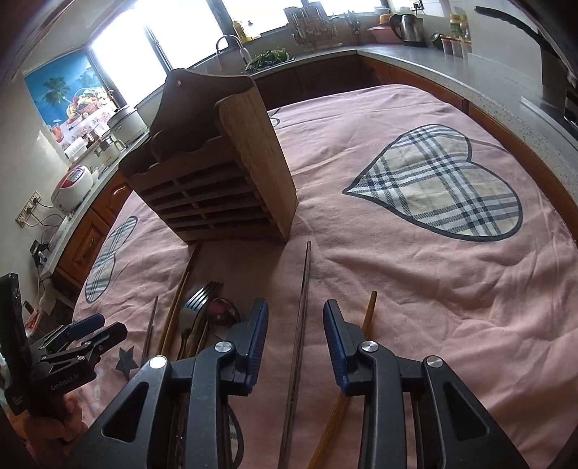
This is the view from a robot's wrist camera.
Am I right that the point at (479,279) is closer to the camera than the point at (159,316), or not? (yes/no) Yes.
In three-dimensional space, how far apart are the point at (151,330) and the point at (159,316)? 20 mm.
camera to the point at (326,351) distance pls 138 mm.
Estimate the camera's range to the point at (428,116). 262 mm.
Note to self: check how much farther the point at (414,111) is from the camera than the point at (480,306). 173 mm.
